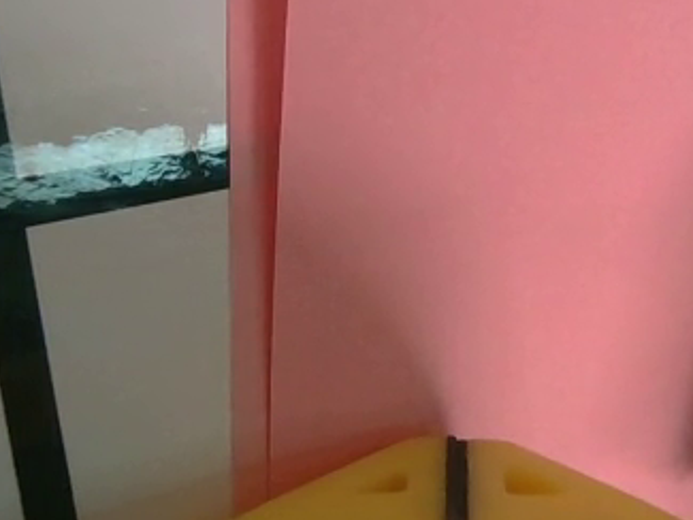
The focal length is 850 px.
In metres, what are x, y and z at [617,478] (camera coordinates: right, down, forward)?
(0.037, 0.030, 0.116)

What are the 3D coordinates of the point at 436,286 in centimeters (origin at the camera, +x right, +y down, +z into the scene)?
(1.0, 0.3, 9.5)

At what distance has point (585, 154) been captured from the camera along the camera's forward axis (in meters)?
0.10

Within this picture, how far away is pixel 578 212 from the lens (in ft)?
0.35

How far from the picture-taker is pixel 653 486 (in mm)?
121

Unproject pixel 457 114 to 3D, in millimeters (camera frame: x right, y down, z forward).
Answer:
(13, -16, 93)

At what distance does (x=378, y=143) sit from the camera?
0.09m

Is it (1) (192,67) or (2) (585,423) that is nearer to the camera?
(1) (192,67)

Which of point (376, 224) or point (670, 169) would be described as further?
point (670, 169)

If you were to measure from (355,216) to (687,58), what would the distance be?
0.193ft

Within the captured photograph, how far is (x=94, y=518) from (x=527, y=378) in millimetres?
52

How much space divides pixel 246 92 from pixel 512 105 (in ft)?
0.11

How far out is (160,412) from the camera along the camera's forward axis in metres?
0.08

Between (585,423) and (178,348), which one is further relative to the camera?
(585,423)

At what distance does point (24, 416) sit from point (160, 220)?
1.9 centimetres

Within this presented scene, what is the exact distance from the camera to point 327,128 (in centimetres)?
8.5

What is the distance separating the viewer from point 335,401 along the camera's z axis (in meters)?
0.09

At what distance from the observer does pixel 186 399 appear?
0.08 metres

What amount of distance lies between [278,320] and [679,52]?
6.9 cm

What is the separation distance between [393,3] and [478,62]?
0.01 m

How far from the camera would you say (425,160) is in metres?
0.09
